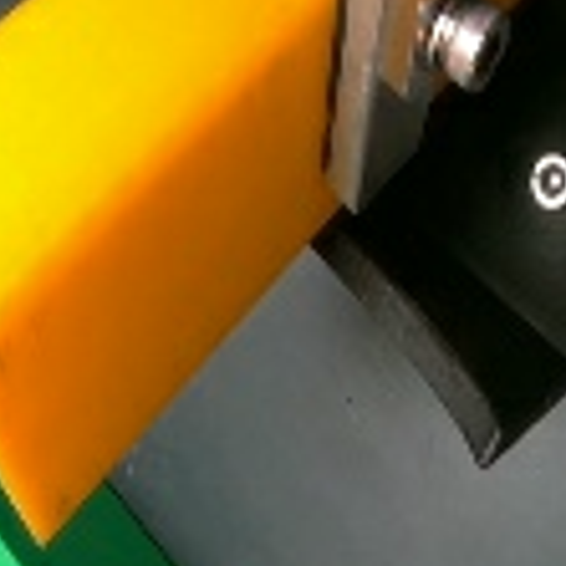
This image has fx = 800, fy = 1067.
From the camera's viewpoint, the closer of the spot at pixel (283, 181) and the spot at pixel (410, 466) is the spot at pixel (283, 181).
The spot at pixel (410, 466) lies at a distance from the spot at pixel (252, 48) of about 125 millimetres.
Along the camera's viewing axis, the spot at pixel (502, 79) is 195 millimetres out.
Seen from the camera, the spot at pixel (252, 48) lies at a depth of 117 millimetres.
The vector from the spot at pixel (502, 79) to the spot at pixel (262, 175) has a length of 88 millimetres.
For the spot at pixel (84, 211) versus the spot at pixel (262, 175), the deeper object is the spot at pixel (262, 175).
